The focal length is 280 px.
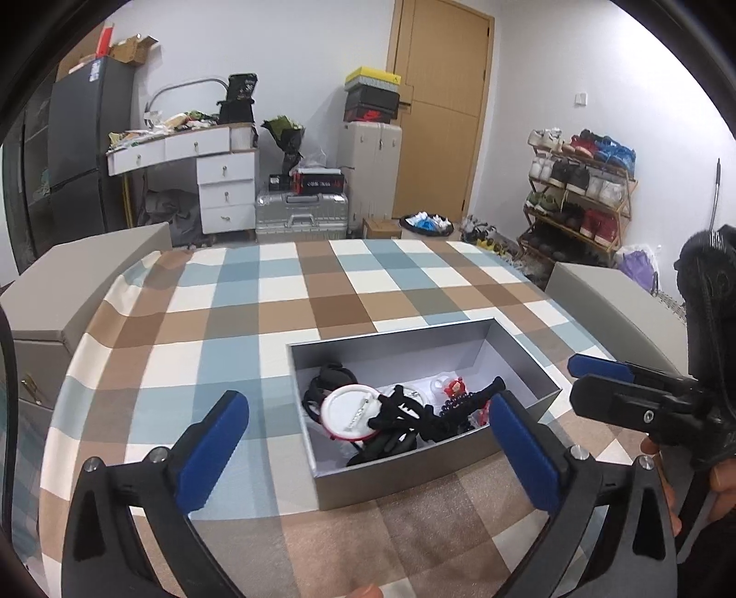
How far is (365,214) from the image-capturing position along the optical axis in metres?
1.59

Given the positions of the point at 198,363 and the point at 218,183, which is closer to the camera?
the point at 198,363

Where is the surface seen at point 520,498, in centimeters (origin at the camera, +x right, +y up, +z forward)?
(11.4, -13.9, 15.7)

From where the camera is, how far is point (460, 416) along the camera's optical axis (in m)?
0.19

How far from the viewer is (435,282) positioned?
425 mm

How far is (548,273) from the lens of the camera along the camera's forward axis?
54.75 inches

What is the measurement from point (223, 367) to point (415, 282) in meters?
0.29

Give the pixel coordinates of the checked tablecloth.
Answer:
[230,322]

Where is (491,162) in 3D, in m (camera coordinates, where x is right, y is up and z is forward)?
(1.025, 1.267, 1.958)

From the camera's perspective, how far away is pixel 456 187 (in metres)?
2.17

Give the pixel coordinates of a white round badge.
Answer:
(351, 413)

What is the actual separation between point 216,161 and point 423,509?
5.438ft

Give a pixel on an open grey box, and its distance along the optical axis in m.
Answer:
(525, 364), 0.207 m

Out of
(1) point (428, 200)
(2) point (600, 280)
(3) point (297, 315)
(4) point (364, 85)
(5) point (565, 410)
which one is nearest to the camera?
(5) point (565, 410)

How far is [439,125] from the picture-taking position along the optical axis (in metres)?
1.81

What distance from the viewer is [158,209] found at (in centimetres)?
133.1

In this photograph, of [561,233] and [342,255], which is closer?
[342,255]

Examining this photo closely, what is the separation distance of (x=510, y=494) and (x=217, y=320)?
33.5cm

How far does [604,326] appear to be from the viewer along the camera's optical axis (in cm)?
35.8

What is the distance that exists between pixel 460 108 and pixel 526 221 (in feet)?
3.50
